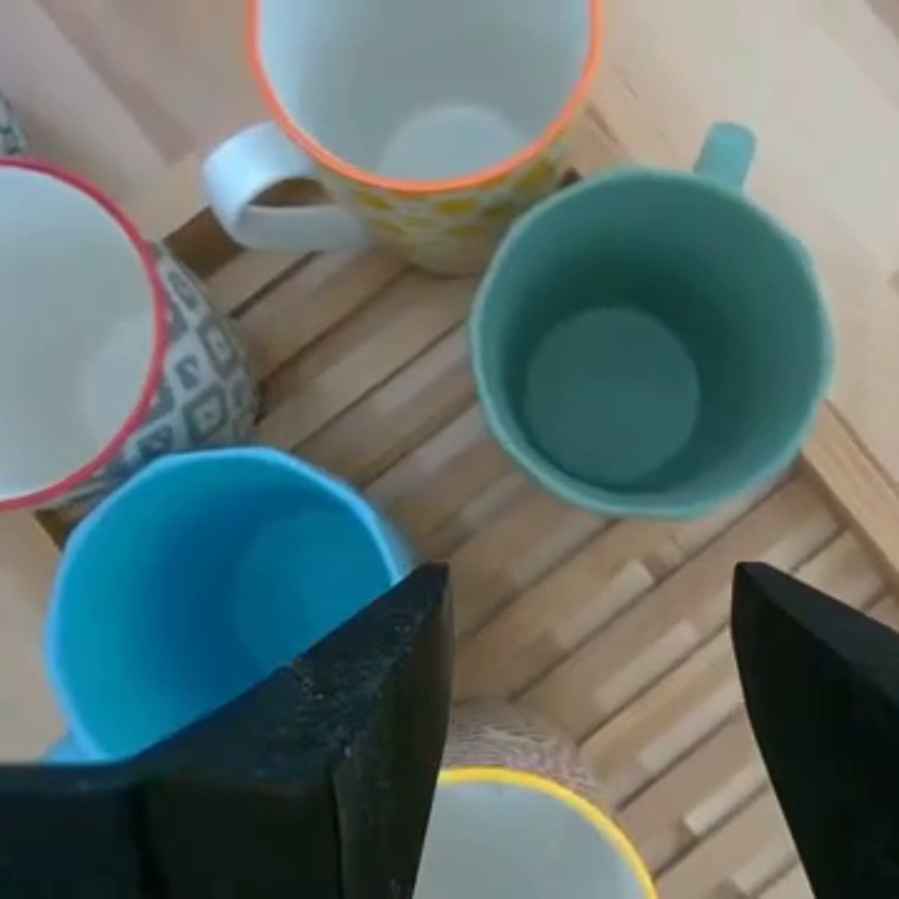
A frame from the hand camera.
- For the blue mug @ (211, 600) to stay on its side of the gripper but get farther away, must it move left or right in the camera's view? Format: JSON
- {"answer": "left"}
- If a box is put right beside the green mug @ (645, 338) on its left-hand side in the picture, is it horizontally closer to the blue mug @ (211, 600) than the green mug @ (645, 338) is? Format: JSON
- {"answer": "yes"}
- Counting pixel columns from the left edge, does the green mug @ (645, 338) come after the middle column? Format: JSON
- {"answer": "yes"}
